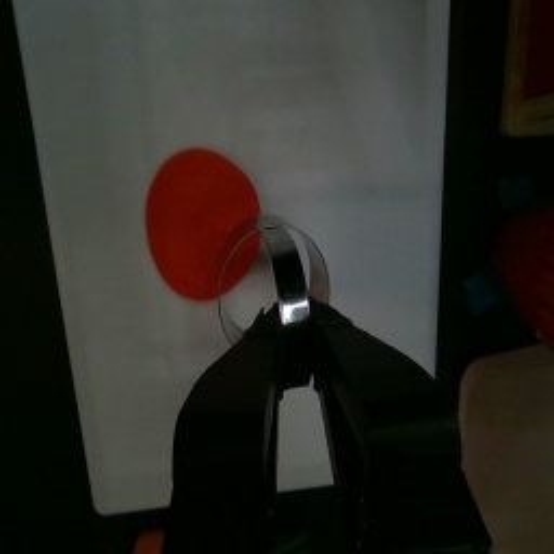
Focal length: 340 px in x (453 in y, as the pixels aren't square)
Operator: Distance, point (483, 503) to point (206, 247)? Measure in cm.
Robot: 28.8 centimeters
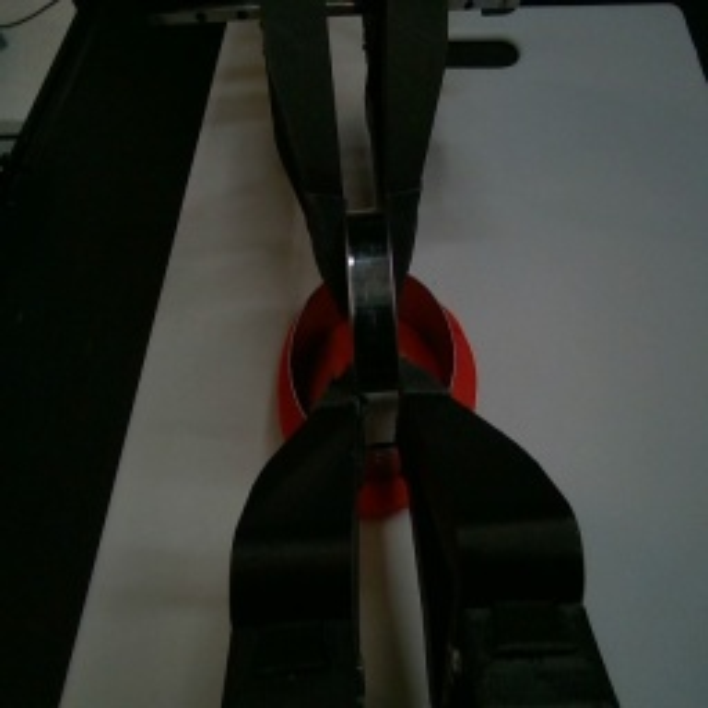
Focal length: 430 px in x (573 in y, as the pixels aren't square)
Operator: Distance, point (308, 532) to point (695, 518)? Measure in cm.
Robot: 16.8 centimeters
